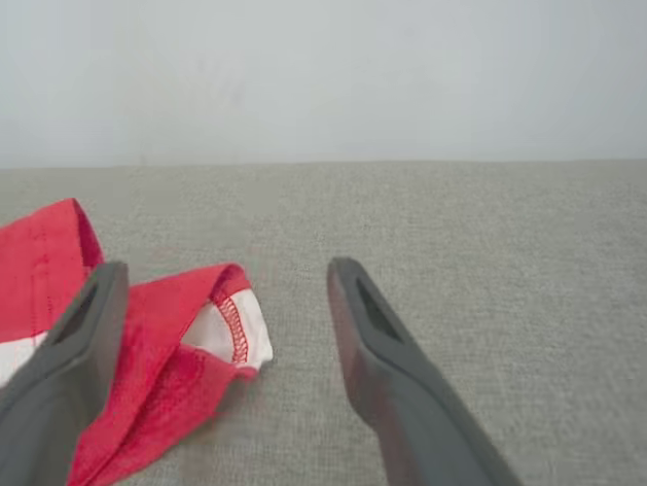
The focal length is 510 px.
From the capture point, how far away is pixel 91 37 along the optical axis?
1.568 ft

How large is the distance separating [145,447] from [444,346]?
0.386 ft

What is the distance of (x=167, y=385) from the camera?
16.8 cm

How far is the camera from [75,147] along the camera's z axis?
53.7cm

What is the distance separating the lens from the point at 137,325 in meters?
0.17

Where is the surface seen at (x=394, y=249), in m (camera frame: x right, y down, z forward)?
(0.035, 0.003, 0.260)

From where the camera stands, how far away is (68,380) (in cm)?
7.6

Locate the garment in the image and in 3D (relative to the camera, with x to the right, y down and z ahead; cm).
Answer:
(163, 356), at (-5.4, 3.9, 16.6)

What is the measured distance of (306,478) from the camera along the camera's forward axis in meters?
0.16

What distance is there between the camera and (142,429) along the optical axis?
16.3 centimetres

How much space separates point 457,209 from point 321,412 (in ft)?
0.53

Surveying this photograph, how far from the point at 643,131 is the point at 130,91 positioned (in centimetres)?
48.7

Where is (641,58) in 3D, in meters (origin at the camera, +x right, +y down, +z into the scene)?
(0.267, -0.156, 0.468)

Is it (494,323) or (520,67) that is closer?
(494,323)

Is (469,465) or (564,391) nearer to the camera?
(469,465)

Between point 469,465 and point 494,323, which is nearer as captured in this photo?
point 469,465

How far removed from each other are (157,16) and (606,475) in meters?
0.48

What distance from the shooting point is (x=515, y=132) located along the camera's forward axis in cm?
50.7
